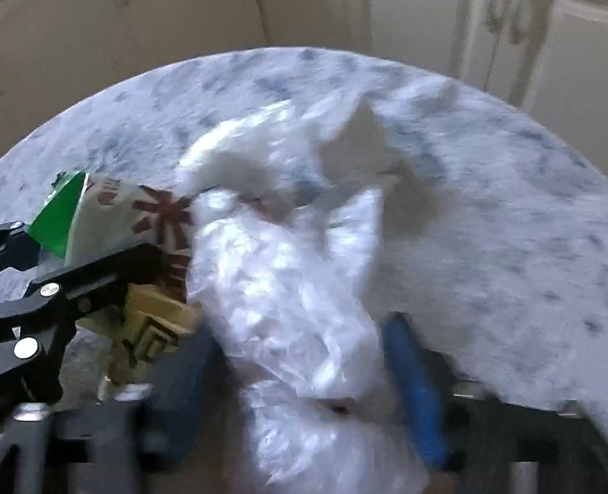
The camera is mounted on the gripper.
For my depth test, please say which of pixel [451, 321] and pixel [373, 376] is the farther object.
pixel [451, 321]
distance from camera to pixel [265, 445]? A rough figure will do.
10 centimetres
how much deeper in the frame is pixel [497, 87] than pixel [304, 206]
A rough figure will do.
43 centimetres
depth of pixel [239, 170]
A rough figure will do.
14 centimetres
